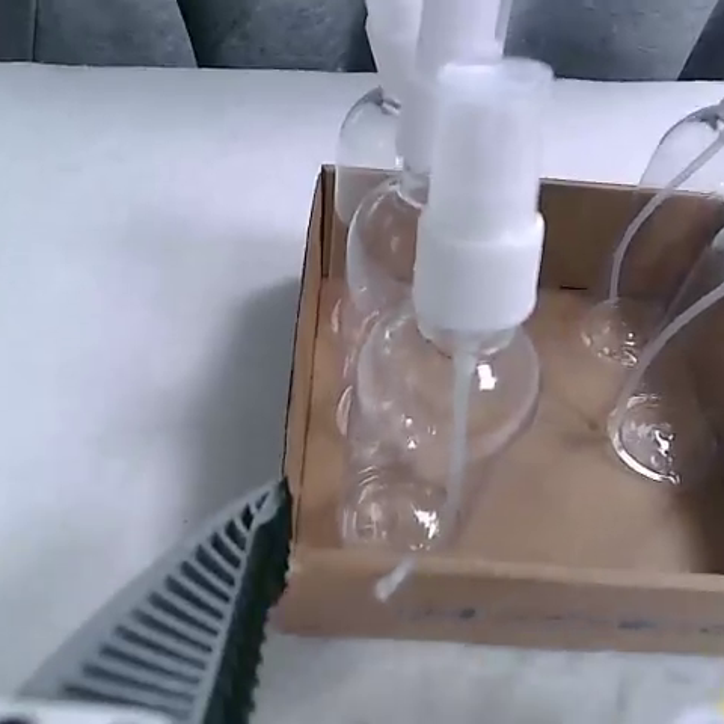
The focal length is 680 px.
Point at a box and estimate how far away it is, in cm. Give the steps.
Position in the image: (578, 554)
Edges: (547, 645), (571, 183)
Apparent span = √((571 - 547)² + (645 - 183)²) = 463 px
Real span ≈ 16.3 cm
Distance = focal length × real span / apparent span = 680 × 16.3 / 463 = 23.9 cm
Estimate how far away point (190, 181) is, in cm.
32.9
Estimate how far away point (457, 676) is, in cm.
20.1
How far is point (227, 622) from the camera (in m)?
0.091
